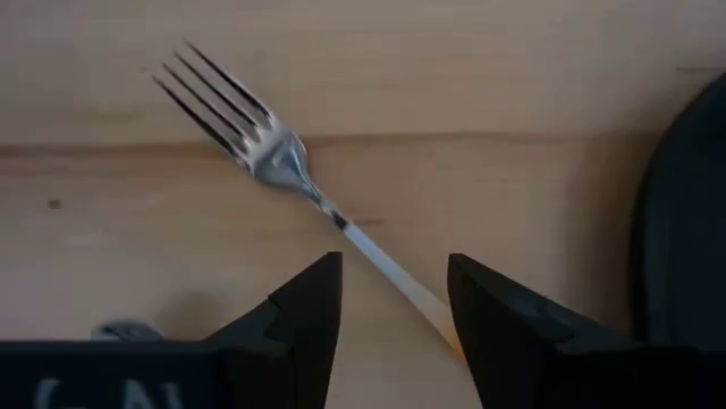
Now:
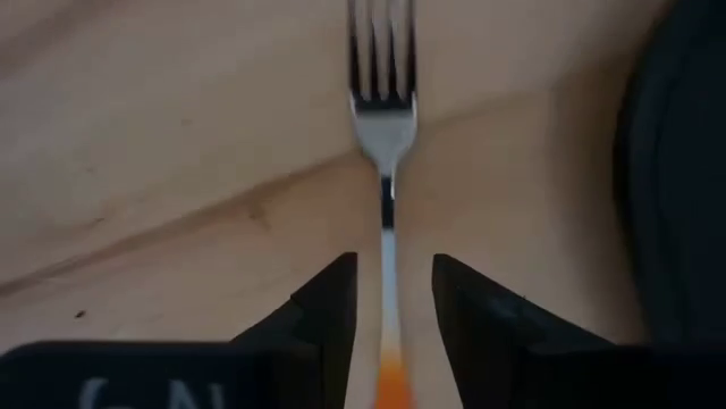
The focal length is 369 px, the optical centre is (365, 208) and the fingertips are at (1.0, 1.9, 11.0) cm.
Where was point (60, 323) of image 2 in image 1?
[30, 205]
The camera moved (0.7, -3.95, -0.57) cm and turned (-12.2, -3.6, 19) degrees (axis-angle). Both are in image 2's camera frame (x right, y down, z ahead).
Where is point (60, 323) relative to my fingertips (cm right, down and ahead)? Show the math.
Match in image 1: (30, 205)
Lens distortion: small
With the camera's turn undone = (30, 205) rotated by (12.2, 3.6, -19) degrees = (75, 230)
Shift in y = 230 - 323 = -93 px
Pixels from centre = 230 - 208 = 22 px
Depth = (focal length · move down - pixels from centre · move ahead) / shift = (369 · (-3.95) - 22 · (-0.57)) / (-93) = (-1457.55 - (-12.54)) / (-93) = -1445.01 / (-93) = 15.5 cm
Right of the camera ≈ -13.0 cm
Down from the camera ≈ 4.9 cm
From the fingertips = (right, down, depth) - fingertips = (-13.0, 4.9, 15.5) - (1.0, 1.9, 11.0) = (-14.0, 3.0, 4.5) cm
Would the fingertips close on that exact spot? no
